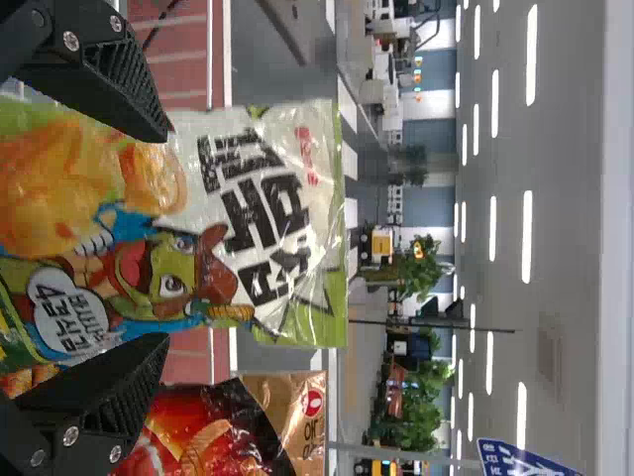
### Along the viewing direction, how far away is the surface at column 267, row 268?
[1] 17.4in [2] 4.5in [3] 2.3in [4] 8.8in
[4]

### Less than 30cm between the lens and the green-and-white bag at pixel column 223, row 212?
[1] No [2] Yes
[2]

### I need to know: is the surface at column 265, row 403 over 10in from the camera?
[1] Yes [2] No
[2]

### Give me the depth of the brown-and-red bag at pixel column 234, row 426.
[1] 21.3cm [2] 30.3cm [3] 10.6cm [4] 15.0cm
[1]

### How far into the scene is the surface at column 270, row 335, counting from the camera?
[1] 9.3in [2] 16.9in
[1]

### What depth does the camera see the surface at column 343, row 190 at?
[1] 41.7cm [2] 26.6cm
[2]

